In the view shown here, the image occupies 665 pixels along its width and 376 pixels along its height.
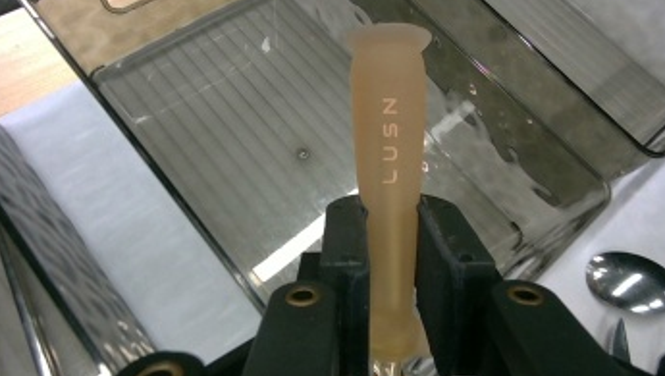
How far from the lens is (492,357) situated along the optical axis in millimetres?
68

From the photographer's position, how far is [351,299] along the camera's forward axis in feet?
0.24

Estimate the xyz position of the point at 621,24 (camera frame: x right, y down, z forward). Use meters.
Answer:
(0.221, -0.125, 0.310)

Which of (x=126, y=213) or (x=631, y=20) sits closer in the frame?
(x=126, y=213)

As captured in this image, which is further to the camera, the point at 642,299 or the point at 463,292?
the point at 642,299

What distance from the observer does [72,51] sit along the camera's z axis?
254mm

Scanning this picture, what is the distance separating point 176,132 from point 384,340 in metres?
0.21

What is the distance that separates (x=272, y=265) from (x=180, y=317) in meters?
0.05

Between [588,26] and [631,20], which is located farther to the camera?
[588,26]

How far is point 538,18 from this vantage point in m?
0.33

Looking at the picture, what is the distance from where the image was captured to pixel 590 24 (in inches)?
12.86

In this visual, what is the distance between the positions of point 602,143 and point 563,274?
0.08 meters

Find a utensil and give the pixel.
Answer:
(388, 134)

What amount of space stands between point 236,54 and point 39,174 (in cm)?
13.8

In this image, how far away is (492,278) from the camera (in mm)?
72

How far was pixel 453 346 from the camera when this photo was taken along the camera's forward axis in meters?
0.07

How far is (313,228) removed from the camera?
0.795 ft

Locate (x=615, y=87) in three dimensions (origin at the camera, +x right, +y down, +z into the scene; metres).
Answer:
(0.212, -0.075, 0.303)
